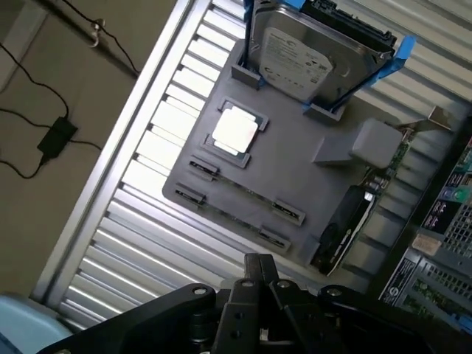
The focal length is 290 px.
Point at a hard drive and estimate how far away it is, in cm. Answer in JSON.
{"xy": [315, 51], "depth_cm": 21.7}
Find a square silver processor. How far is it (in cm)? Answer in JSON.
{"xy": [233, 134], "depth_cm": 32.5}
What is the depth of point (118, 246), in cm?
35.5
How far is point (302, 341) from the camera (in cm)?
7.1
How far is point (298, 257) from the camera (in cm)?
34.4
